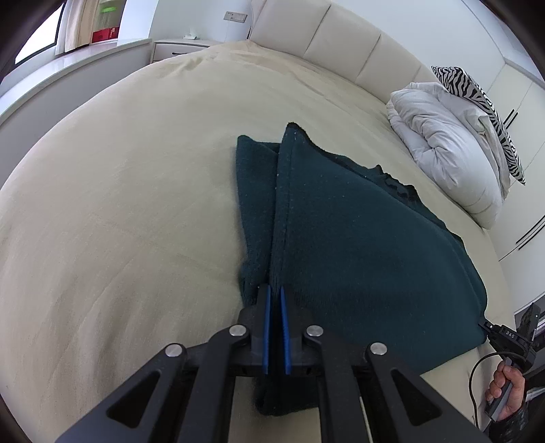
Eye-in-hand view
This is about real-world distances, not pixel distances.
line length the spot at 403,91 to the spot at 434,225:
685 mm.
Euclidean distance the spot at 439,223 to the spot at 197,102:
456 mm.
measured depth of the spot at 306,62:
1062 mm.
